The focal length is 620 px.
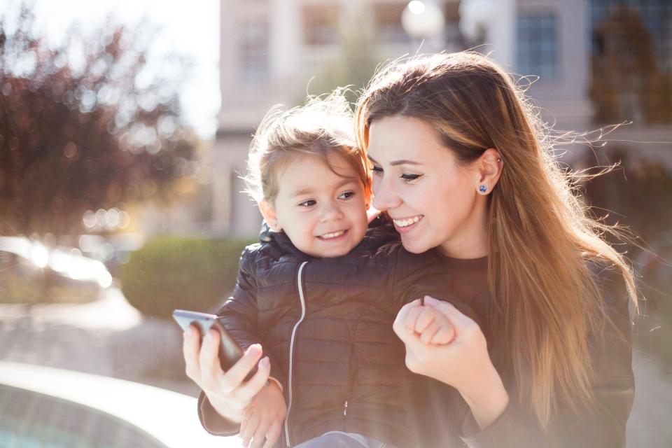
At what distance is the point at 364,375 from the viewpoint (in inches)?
72.6

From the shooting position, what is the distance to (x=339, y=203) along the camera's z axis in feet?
6.68

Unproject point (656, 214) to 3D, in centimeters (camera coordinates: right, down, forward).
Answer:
(464, -14, 901)

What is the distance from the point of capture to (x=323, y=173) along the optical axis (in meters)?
2.02

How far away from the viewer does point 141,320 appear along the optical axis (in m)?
8.23

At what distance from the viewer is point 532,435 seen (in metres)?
1.65

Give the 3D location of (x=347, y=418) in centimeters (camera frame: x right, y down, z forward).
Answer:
(3, 57, 181)

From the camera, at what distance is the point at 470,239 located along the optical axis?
6.45ft

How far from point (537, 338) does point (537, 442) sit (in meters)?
0.29

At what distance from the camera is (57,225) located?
9.61 metres

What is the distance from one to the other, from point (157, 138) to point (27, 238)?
288cm

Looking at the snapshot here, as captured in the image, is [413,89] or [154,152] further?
[154,152]

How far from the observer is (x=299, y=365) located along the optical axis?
1887 millimetres

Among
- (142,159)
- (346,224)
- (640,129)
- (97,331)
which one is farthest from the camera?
(640,129)

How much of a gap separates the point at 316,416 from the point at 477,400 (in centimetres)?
49

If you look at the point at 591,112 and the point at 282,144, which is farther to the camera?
the point at 591,112

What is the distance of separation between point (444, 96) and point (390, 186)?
0.31 metres

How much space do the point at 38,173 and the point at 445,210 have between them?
28.3 ft

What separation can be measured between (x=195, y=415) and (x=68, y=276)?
27.9 ft

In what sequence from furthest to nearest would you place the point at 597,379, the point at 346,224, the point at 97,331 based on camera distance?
the point at 97,331, the point at 346,224, the point at 597,379

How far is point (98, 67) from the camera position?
9.53 metres

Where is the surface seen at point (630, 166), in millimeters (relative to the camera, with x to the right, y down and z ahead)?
(5053, -979, 10680)
